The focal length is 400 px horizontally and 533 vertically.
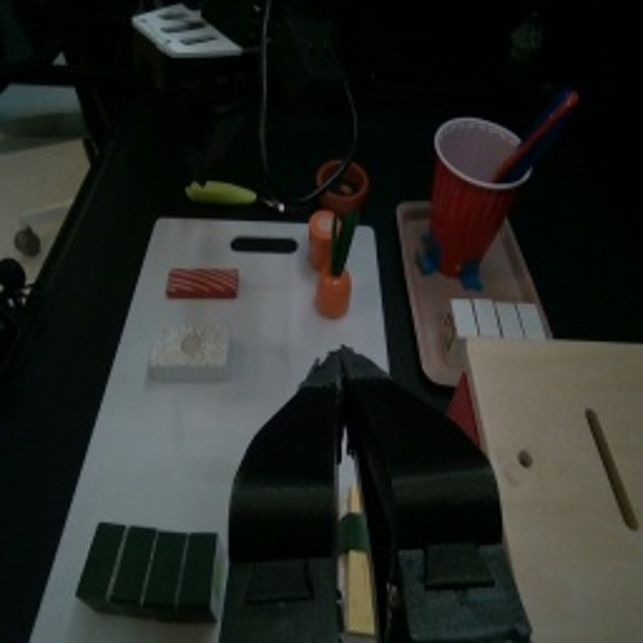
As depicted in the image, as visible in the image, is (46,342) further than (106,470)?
Yes

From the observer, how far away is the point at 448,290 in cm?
46.5

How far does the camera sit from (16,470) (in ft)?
1.07

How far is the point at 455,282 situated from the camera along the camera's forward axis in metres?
0.47

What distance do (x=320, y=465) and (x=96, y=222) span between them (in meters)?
0.51

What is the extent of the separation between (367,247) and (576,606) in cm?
35.1

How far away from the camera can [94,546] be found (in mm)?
261

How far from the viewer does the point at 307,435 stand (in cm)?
8.8

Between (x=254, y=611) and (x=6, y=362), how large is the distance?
41.8cm

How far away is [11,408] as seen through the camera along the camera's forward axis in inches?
13.95

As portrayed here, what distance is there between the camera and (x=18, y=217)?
1.48 metres

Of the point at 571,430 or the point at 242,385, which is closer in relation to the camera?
the point at 571,430

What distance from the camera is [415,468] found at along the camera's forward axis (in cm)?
7.7

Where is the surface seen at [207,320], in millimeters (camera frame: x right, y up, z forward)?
(-123, 0, 419)

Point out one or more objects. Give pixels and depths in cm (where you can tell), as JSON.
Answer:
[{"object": "tan box", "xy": [566, 478], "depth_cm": 23.7}, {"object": "red cup", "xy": [478, 177]}, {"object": "bowl", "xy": [340, 182]}, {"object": "dark green block", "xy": [141, 568], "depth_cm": 25.5}, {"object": "tray", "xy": [425, 315], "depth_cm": 44.3}]

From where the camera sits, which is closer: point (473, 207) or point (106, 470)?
point (106, 470)

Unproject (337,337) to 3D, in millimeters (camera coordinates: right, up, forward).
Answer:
(16, -14, 417)

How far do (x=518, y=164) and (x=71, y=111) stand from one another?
1035 mm
